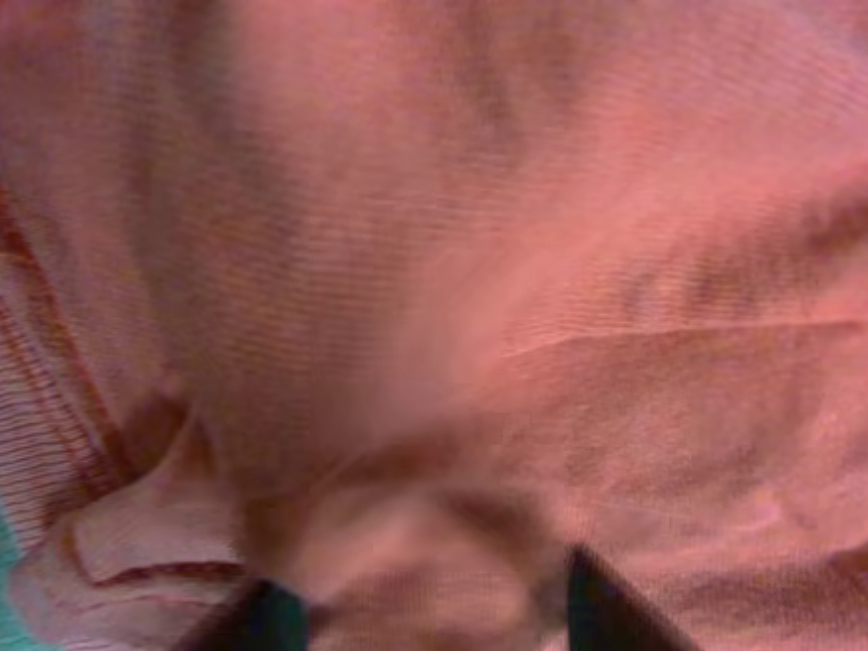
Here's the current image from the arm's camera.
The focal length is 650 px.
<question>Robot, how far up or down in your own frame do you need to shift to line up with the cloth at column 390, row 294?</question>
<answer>up 4.6 centimeters</answer>
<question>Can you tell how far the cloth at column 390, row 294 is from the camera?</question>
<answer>7.5 centimeters</answer>
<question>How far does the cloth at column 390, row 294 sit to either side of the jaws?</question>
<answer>left 0.5 centimeters</answer>
